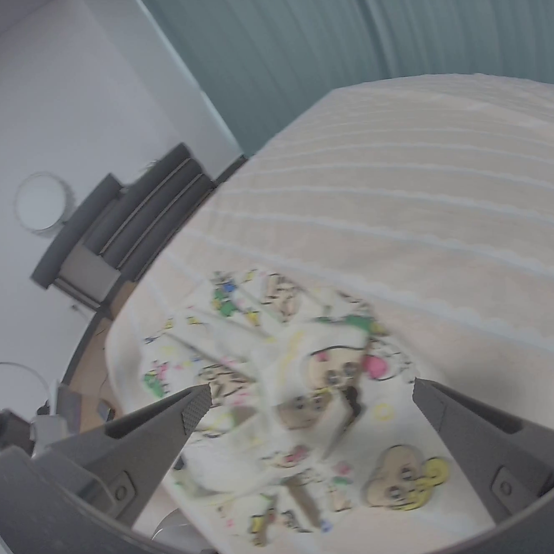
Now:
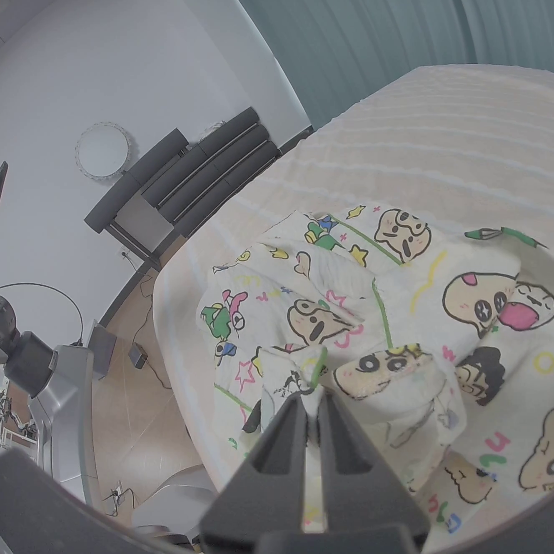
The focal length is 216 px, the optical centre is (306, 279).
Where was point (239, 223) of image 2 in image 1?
[169, 281]
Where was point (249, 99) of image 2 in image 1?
[178, 134]
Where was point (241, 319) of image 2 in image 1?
[167, 385]
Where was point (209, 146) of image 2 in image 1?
[144, 187]
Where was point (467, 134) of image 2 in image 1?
[361, 167]
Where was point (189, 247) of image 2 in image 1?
[131, 306]
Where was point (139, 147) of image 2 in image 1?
[76, 194]
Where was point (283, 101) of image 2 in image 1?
[213, 132]
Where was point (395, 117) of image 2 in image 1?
[302, 154]
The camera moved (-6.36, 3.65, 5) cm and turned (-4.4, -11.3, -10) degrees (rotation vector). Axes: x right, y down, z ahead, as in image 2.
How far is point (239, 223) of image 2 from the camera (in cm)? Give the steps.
Same point in image 1: (169, 281)
Lens distortion: too large to triangulate
Estimated depth ≈ 38.9 cm
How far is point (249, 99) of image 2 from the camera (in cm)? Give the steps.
Same point in image 1: (178, 134)
Lens distortion: too large to triangulate
Estimated depth ≈ 155.9 cm
